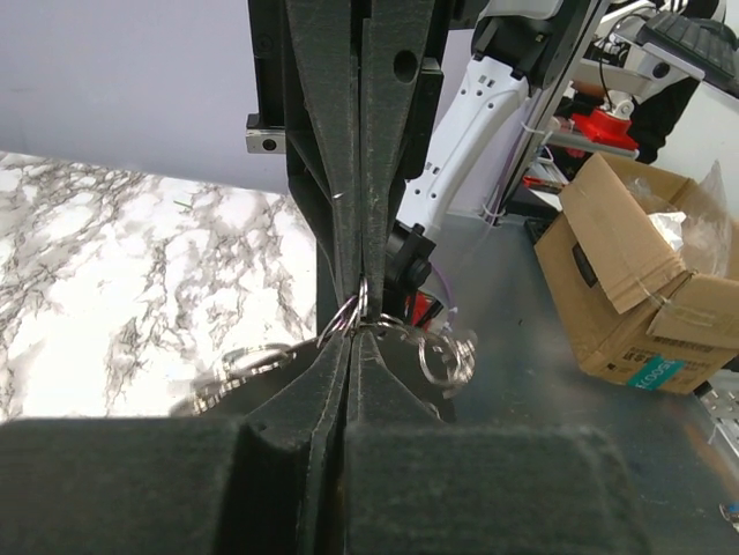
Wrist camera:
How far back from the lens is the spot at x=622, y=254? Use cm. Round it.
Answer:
I'd say 54 cm.
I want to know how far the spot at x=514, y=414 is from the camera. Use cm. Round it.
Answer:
The depth is 54 cm.
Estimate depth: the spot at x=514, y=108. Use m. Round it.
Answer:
That's 0.47 m.
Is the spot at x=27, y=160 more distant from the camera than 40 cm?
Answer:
yes
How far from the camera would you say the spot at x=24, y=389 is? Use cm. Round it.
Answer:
42 cm from the camera.
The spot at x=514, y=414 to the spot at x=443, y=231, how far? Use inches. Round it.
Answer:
That's roughly 14 in.
